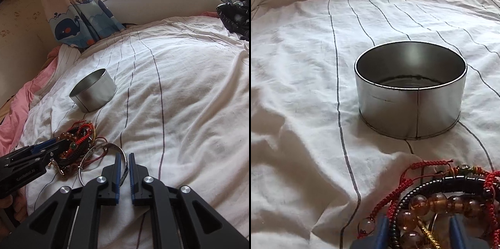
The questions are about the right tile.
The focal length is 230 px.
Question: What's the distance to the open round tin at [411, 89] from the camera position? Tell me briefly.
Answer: Somewhere near 16.0 centimeters.

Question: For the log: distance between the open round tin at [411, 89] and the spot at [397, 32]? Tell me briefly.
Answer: Approximately 25.1 centimeters.

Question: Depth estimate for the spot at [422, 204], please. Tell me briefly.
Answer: Depth: 11.6 centimeters.

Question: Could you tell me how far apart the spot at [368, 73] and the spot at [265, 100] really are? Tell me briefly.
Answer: Roughly 10.1 centimeters.

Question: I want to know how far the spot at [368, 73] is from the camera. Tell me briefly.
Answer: 22.2 centimeters from the camera.

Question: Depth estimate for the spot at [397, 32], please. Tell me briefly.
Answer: Estimated at 37.1 centimeters.

